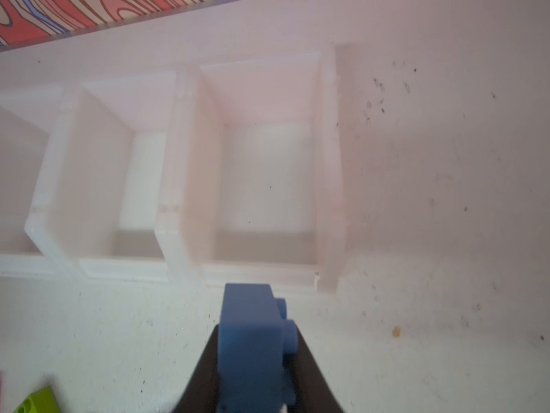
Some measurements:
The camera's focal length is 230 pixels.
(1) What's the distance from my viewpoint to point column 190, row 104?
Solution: 0.182 metres
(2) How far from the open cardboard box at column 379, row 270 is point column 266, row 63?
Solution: I can't see the open cardboard box here.
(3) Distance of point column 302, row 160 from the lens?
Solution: 0.242 metres
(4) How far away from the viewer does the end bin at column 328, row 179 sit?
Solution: 0.158 metres
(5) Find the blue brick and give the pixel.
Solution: column 247, row 314
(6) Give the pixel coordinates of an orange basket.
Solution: No orange basket in view, so I can't say.
